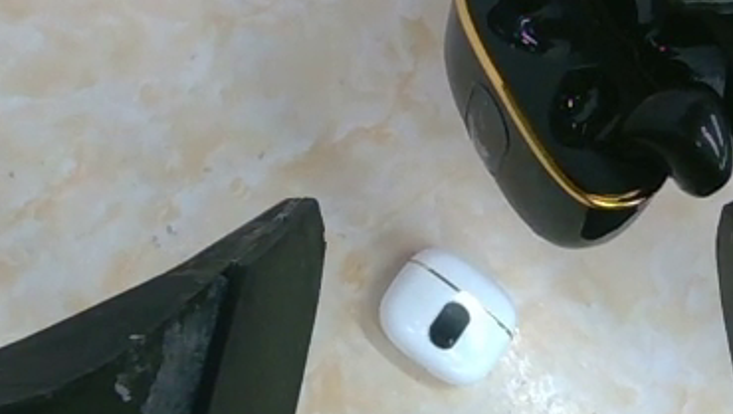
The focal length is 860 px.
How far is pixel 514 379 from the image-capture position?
37.0 centimetres

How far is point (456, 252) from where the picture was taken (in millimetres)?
377

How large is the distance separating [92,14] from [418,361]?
195 mm

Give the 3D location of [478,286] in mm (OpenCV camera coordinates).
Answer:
(46, 32, 351)

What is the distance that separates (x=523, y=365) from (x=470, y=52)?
25.3 cm

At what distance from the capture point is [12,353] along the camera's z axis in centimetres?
9.1

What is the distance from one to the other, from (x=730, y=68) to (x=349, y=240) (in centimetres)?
25.2

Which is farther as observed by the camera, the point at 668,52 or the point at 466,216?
the point at 466,216

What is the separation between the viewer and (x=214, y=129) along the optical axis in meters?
0.37

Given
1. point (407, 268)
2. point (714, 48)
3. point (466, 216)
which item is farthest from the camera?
point (466, 216)

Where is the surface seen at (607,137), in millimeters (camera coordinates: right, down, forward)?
(39, -11, 135)

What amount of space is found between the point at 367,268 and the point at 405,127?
65mm

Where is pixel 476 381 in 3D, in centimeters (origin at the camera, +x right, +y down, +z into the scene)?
(4.6, 7.0, 35.2)

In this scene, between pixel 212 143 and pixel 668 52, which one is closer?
pixel 668 52

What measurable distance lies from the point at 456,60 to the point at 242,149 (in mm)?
228

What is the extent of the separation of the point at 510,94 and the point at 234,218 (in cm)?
23.8

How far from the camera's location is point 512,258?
38.2 centimetres

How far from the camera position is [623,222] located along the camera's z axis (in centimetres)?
13.8

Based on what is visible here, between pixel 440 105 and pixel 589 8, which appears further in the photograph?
pixel 440 105

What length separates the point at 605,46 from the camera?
0.461 feet

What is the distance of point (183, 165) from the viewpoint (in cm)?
36.3

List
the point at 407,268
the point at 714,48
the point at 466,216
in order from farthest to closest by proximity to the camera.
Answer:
the point at 466,216, the point at 407,268, the point at 714,48

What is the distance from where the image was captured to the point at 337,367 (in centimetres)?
35.7
